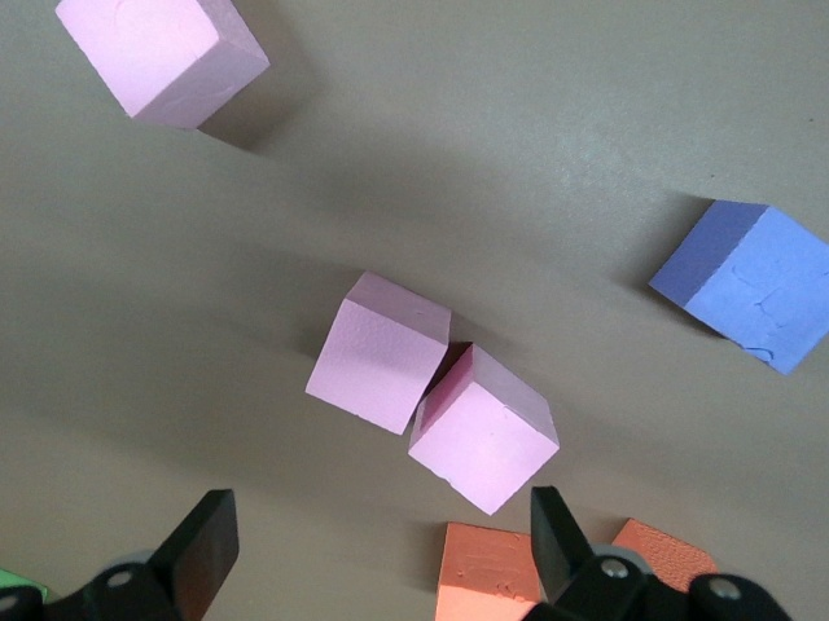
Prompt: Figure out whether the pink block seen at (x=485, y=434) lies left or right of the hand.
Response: Right.

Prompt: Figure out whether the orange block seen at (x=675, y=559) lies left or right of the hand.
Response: Right.

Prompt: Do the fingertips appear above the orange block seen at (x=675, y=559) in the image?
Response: Yes.

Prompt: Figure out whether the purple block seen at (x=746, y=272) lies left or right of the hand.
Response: Right.

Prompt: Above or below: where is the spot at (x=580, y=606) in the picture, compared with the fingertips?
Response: Below.

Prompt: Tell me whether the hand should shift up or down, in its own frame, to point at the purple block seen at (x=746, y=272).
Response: Up.

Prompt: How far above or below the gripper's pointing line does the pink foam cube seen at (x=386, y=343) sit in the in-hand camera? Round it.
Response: 3 cm up.

